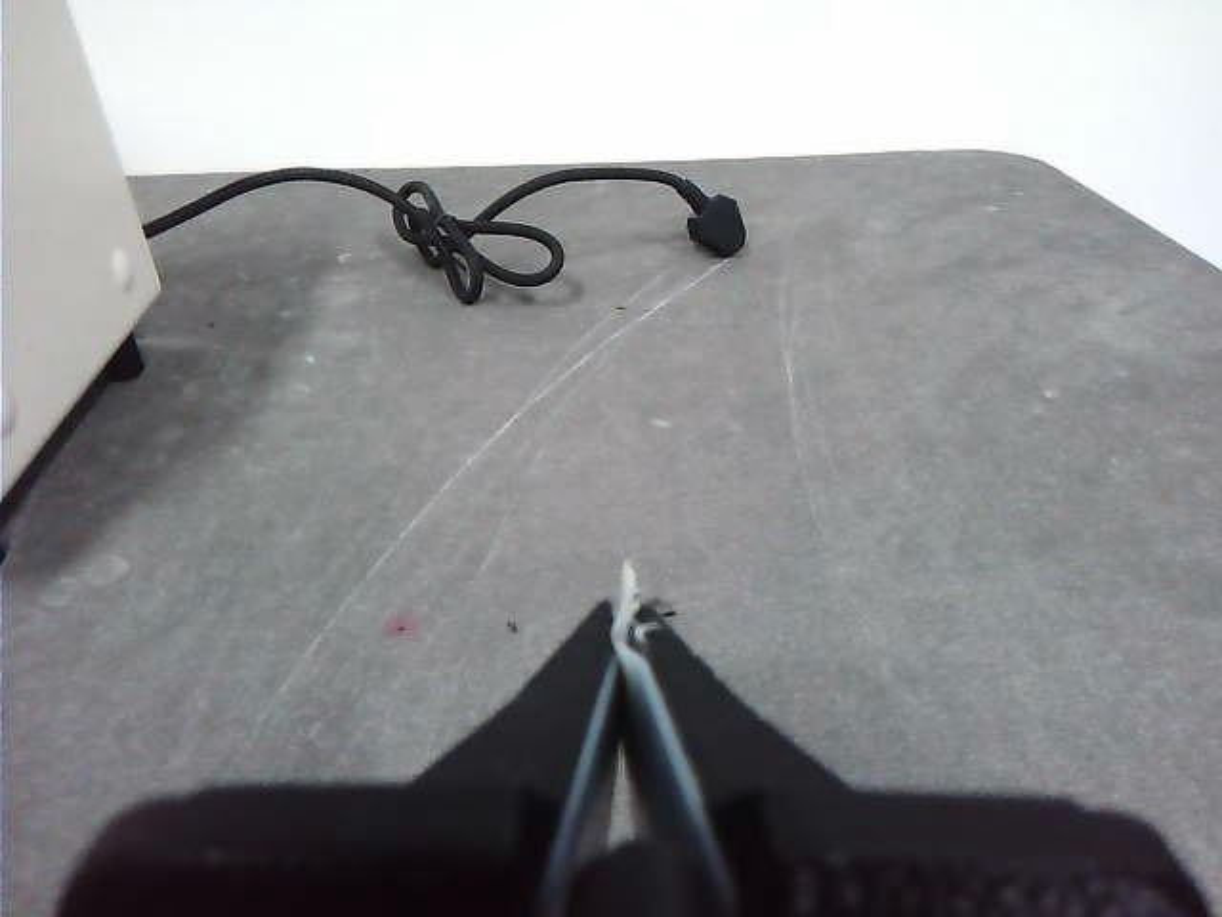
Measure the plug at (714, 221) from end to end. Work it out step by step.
Physical span ≈ 3.5 cm
Endpoints: (705, 202), (730, 254)
Span in pixels = √((730 - 705)² + (254 - 202)²) = 58 px
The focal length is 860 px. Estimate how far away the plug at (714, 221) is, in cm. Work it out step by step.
Depth = focal length × physical span / span in pixels = 860 × 3.5 / 58 = 51.9 cm
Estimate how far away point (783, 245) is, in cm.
56.4
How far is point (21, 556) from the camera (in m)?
0.31
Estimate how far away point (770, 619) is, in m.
0.29
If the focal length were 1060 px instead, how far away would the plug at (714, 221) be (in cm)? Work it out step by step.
Depth = focal length × physical span / span in pixels = 1060 × 3.5 / 58 = 64.0 cm
